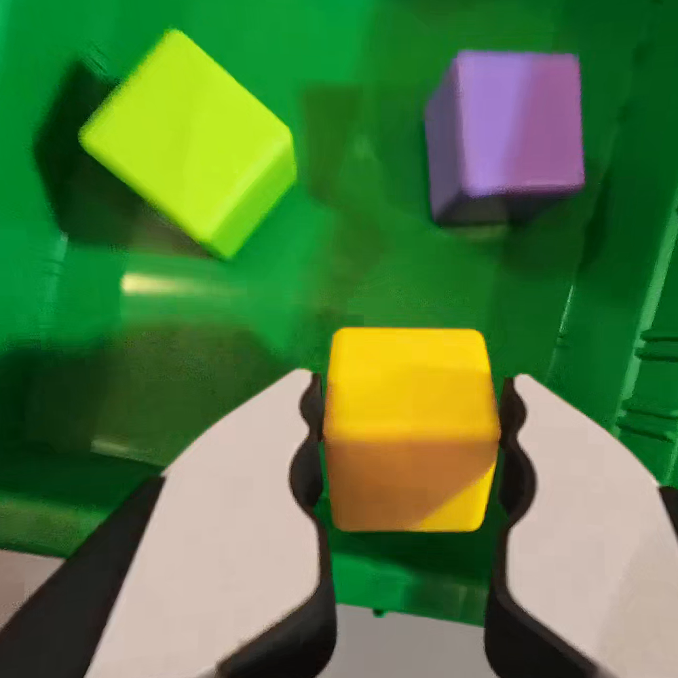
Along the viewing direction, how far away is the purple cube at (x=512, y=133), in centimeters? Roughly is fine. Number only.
17
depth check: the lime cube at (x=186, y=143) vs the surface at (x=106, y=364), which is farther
surface at (x=106, y=364)
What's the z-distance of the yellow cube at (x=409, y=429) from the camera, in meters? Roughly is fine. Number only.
0.12
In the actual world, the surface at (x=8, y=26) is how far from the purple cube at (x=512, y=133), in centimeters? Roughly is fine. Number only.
14
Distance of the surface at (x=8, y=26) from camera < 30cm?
Yes.
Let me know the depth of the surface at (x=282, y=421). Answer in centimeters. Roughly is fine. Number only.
11
